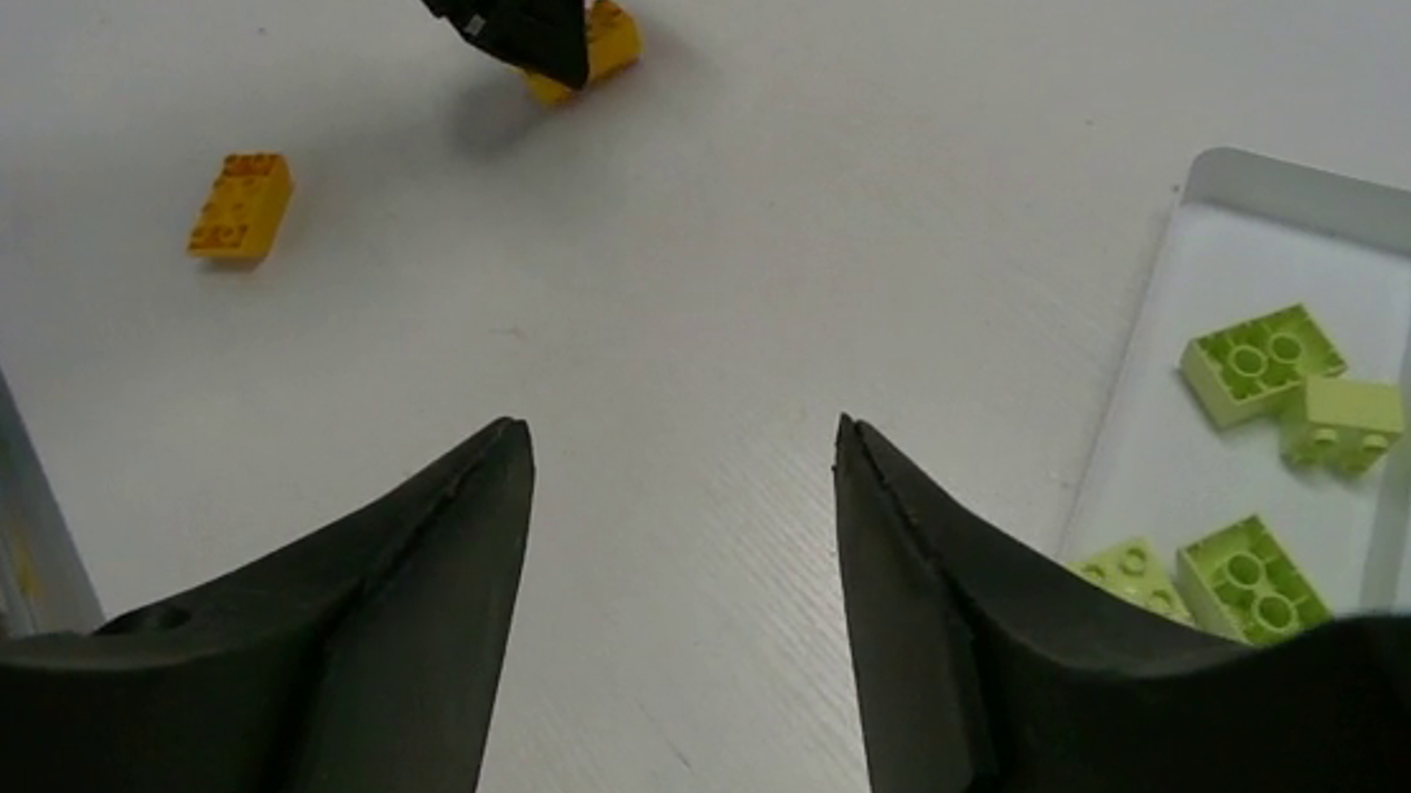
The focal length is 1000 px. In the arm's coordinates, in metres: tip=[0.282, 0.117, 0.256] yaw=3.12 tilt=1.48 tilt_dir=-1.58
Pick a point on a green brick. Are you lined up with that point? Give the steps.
Green brick: at (1241, 583)
Spot straight below the gripper: (790, 762)
Error right in the image ~ 0.162 m
Error up in the image ~ 0.054 m
Image right, in the arm's axes = (cos(yaw), sin(yaw)) = (cos(3.12), sin(3.12)) = (-1.000, 0.022)
Image up, in the arm's axes = (-sin(yaw), cos(yaw)) = (-0.022, -1.000)
Move = error right * image right + error up * image up = 0.162 * (-1.000, 0.022) + 0.054 * (-0.022, -1.000) = (-0.163, -0.050) m
Goal = tip + move = (0.282, 0.117) + (-0.163, -0.050) = (0.119, 0.067) m
Length of the move = sqrt((-0.163)**2 + (-0.050)**2) = 0.170 m
Lined up (within 0.02 m)? 0.170 >= 0.02, so no
